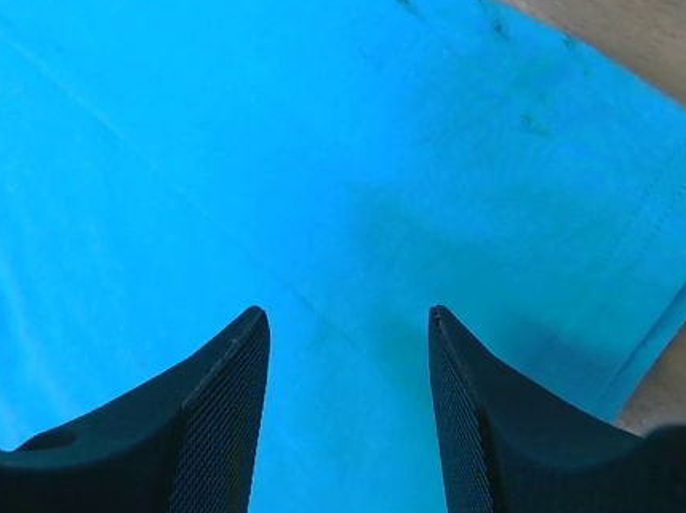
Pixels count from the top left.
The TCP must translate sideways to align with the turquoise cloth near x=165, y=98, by 0.064 m left.
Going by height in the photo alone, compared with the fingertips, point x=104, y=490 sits lower.
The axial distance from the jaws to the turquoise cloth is 0.095 m.
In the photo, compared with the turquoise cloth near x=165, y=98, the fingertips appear lower.
